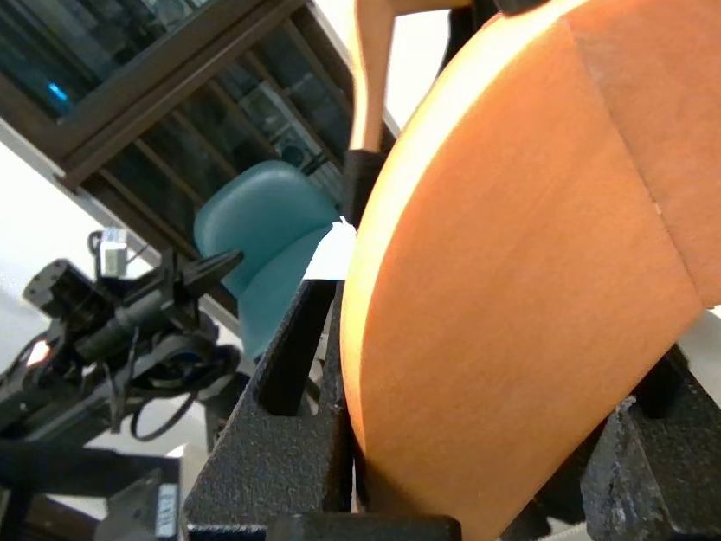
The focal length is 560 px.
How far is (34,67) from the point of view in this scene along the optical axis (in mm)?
1484

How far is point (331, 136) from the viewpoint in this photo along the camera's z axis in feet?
5.818

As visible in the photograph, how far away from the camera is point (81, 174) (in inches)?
61.23

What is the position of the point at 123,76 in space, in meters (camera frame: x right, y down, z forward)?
(-0.627, -0.516, 1.531)

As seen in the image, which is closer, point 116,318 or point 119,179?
point 116,318

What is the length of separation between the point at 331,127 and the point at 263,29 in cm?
34.6

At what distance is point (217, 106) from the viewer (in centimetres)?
162.5

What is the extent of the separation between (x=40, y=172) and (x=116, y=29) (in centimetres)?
42.2

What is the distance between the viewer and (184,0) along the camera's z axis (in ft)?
5.038

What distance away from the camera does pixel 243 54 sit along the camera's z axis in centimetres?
159.2

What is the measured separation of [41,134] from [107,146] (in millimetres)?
162

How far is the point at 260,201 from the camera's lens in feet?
5.313

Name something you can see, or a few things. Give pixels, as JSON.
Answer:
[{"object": "hanger", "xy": [588, 169]}]

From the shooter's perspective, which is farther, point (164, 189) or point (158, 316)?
point (164, 189)

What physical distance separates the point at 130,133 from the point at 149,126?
2.06 inches

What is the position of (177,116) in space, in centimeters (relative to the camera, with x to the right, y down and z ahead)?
(-51.1, -43.2, 160.5)

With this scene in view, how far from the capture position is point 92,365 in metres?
0.670

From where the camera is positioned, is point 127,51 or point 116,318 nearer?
point 116,318
